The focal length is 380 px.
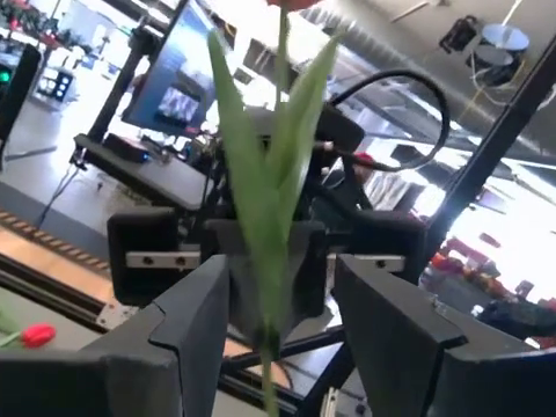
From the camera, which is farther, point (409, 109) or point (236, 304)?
point (409, 109)

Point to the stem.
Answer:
(272, 233)

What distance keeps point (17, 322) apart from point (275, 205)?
0.578m

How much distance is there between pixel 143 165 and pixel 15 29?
3726 mm

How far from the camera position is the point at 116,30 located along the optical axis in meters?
4.551

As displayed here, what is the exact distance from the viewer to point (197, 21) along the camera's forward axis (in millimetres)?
1147

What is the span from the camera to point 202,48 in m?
1.270

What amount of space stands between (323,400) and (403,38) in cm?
413.9

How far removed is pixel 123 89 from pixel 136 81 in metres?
0.066

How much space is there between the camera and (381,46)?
4114mm

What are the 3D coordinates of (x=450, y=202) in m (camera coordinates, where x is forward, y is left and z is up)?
(0.667, -0.292, 0.011)

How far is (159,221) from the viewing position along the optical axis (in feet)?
0.721

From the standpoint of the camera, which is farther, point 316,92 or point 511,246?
point 511,246

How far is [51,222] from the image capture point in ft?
8.135

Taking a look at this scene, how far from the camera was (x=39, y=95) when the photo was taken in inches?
178.11

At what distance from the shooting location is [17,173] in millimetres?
2854

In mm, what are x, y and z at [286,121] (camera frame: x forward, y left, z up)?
(145, -3, 33)

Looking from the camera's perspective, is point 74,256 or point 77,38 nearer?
point 74,256
